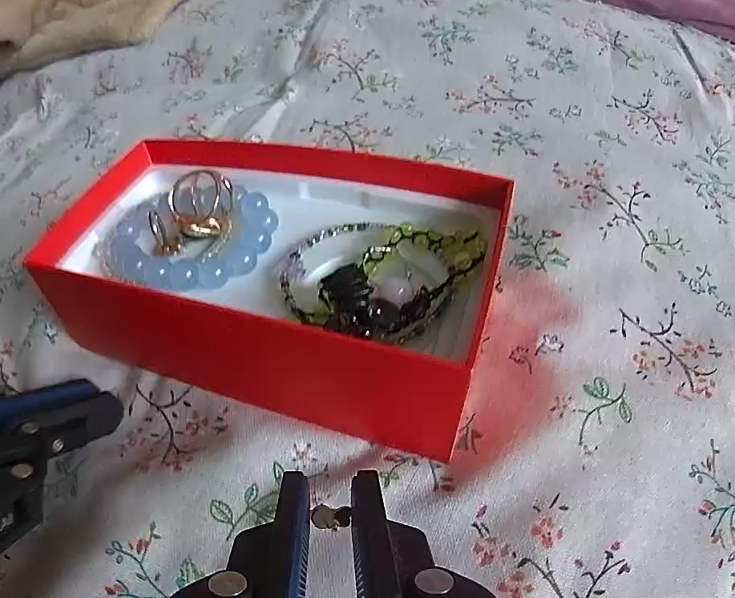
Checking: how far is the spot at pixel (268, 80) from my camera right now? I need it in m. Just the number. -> 0.366
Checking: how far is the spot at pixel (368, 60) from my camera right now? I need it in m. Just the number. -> 0.346
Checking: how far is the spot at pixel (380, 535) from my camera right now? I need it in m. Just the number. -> 0.088
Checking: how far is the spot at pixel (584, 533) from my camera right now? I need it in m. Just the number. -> 0.137
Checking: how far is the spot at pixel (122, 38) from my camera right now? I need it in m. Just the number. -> 0.426
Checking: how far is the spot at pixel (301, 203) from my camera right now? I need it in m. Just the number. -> 0.207
